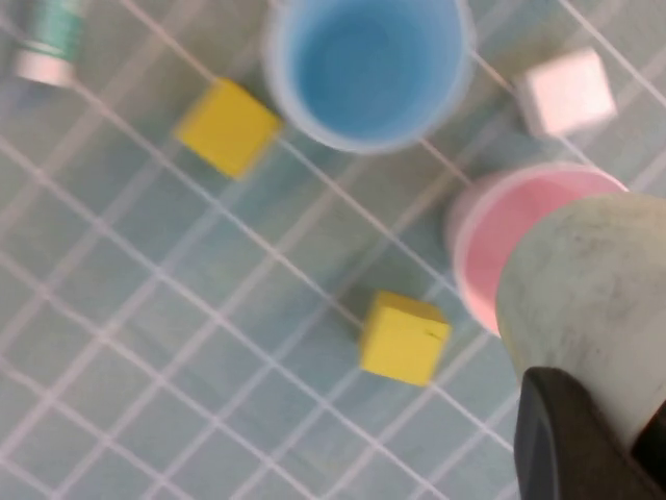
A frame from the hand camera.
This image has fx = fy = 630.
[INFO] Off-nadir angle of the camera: 9 deg
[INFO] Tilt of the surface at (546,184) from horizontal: 13 deg
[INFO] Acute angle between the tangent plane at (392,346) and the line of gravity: 89 deg
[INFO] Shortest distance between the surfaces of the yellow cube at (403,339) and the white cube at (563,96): 99 millimeters
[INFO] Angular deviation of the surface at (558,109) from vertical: 86 deg
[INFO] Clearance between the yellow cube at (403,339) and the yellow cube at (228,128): 91 millimeters
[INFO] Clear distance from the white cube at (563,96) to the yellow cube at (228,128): 117 millimeters
